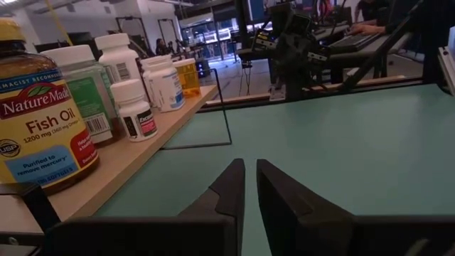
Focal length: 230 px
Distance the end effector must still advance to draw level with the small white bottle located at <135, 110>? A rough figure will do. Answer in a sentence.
The forward offset of the small white bottle located at <135, 110> from the gripper's fingertips along the tool axis is 15 cm.
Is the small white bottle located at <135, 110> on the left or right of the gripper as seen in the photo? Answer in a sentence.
With the gripper as reference, the small white bottle located at <135, 110> sits to the left.
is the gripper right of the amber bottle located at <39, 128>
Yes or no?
Yes
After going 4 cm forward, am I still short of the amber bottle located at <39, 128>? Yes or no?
Yes
